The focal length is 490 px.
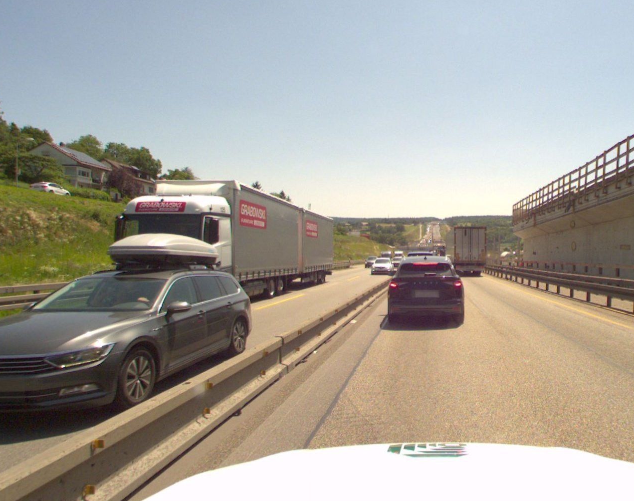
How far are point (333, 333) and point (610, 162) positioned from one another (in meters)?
17.3

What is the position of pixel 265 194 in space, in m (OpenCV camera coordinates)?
(-1.74, -2.08, 19.20)

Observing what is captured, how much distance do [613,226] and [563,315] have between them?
14.1m

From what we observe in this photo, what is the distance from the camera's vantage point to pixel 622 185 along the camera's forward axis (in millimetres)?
18724

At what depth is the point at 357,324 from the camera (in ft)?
37.4

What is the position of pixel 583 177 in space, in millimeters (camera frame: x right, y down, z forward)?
(14250, -3908, 23769)

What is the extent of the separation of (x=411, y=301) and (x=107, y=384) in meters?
6.29

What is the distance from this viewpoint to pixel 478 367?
20.9 feet

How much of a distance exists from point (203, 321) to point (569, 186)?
25.0 m

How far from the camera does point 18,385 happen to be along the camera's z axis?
20.3ft

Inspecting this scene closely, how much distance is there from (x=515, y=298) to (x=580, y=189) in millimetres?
10977

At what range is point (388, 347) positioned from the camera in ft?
27.7

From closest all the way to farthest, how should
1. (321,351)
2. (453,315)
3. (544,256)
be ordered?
(321,351)
(453,315)
(544,256)

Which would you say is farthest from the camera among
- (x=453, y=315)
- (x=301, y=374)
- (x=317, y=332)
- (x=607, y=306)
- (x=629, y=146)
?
(x=629, y=146)

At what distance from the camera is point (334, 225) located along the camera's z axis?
3255 centimetres

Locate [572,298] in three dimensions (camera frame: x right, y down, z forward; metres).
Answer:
(9.65, 1.80, 16.82)

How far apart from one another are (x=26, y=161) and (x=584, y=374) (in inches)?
3445

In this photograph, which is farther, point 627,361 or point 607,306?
point 607,306

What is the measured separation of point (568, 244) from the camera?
30.1 metres

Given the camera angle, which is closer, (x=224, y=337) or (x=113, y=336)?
(x=113, y=336)

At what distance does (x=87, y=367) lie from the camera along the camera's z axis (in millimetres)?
5809

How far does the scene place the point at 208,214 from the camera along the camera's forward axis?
49.6 feet

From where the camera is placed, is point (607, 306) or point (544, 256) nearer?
point (607, 306)
